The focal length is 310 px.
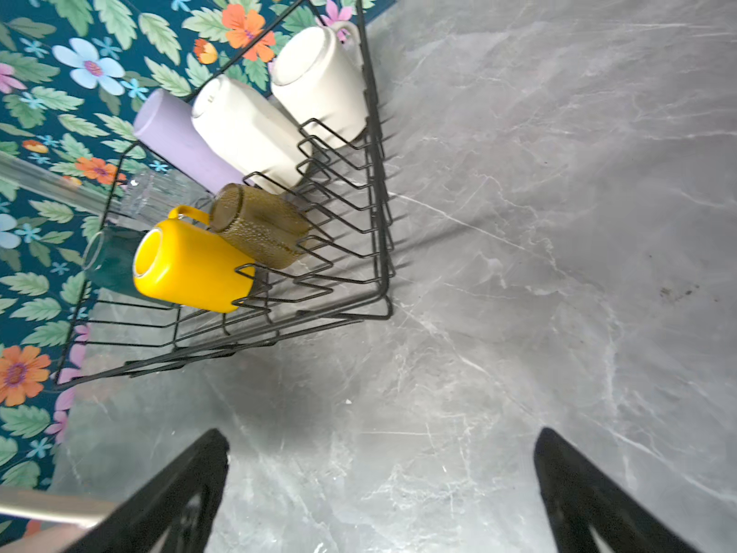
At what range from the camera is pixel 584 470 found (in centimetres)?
7.4

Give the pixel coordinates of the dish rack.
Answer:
(376, 192)

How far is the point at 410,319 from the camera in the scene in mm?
284

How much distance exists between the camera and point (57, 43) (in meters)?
0.462

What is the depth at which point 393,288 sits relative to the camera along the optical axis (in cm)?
30.2

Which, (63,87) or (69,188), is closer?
(63,87)

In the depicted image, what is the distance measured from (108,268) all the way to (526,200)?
0.447 m

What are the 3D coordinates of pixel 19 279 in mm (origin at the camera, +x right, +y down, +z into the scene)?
(-706, 6, 633)

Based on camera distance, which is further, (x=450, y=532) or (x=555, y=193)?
(x=555, y=193)

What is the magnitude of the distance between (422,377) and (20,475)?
2.659 feet

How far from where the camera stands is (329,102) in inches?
12.10

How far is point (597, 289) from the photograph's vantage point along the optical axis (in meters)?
0.215

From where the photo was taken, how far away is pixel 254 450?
341 mm

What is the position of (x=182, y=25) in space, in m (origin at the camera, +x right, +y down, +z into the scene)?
(-0.272, -0.343, 0.446)

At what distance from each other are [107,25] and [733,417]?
2.499 ft

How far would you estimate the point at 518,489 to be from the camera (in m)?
0.209

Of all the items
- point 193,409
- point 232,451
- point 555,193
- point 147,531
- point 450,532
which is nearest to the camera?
point 147,531

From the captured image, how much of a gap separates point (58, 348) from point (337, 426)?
0.729m
